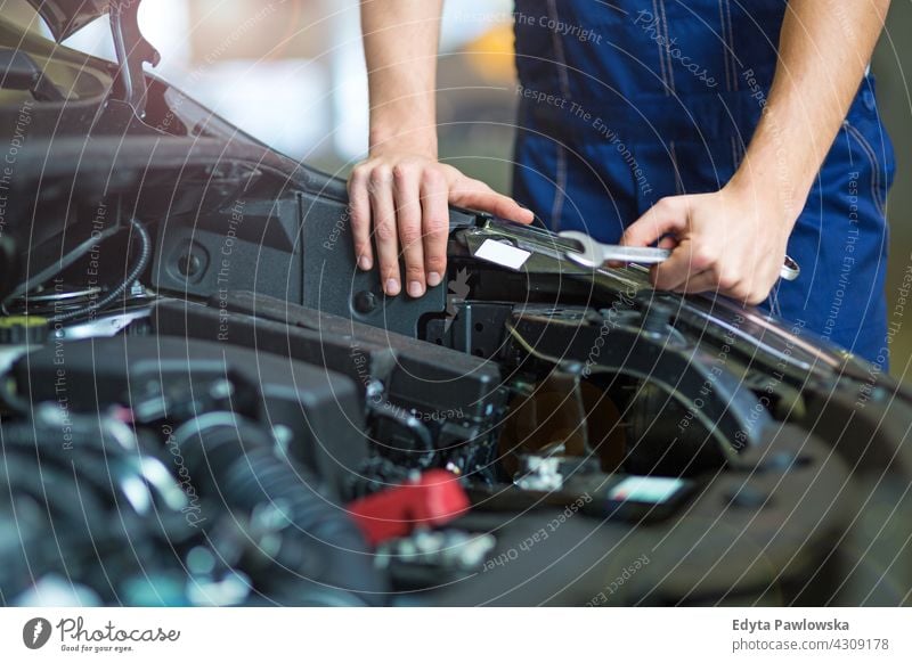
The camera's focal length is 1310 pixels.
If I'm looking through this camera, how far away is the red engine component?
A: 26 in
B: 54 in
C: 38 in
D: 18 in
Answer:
C: 38 in
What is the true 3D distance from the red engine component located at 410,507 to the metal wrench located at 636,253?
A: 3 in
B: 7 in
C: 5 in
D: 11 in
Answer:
D: 11 in
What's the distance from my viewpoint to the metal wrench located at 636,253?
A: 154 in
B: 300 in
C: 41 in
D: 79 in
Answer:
C: 41 in
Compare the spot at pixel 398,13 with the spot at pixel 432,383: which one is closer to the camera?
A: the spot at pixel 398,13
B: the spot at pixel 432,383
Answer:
B: the spot at pixel 432,383
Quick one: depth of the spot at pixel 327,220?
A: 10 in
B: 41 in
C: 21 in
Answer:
B: 41 in
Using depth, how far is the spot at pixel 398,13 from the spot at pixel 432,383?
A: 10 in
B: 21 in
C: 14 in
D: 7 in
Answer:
C: 14 in
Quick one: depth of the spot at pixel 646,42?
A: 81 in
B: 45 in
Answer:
B: 45 in
